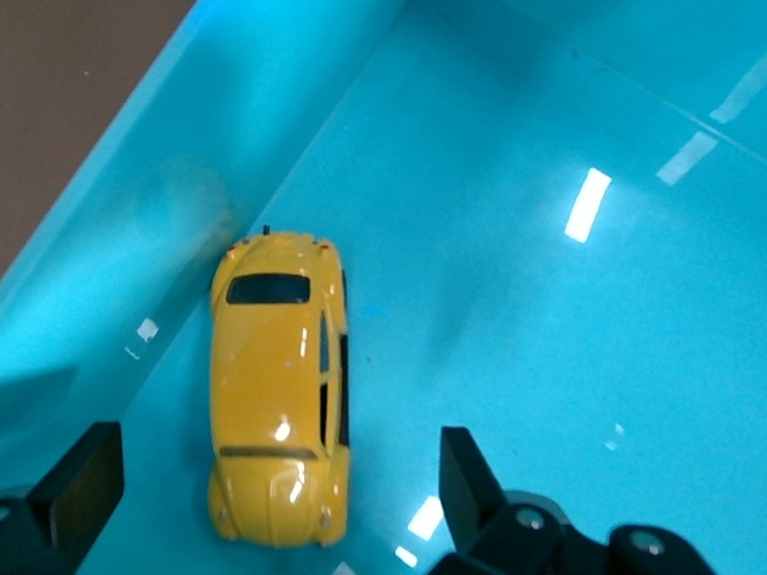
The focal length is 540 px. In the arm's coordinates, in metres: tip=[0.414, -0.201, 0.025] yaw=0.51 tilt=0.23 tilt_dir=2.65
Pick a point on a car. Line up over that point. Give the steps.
Car: at (279, 393)
Where the gripper would land: (285, 438)
Offset right in the image: about -0.001 m
Offset up in the image: about 0.013 m
Image right, in the arm's axes = (cos(yaw), sin(yaw)) = (cos(0.51), sin(0.51)) = (0.873, 0.488)
Image up, in the arm's axes = (-sin(yaw), cos(yaw)) = (-0.488, 0.873)
Move = offset right * image right + offset up * image up = -0.001 * (0.873, 0.488) + 0.013 * (-0.488, 0.873) = (-0.007, 0.011) m
Target = tip + move = (0.414, -0.201) + (-0.007, 0.011) = (0.407, -0.190) m
Length of the move = sqrt((-0.007)^2 + 0.011^2) = 0.013 m
Lined up already (within 0.02 m)? 0.013 < 0.02, so yes
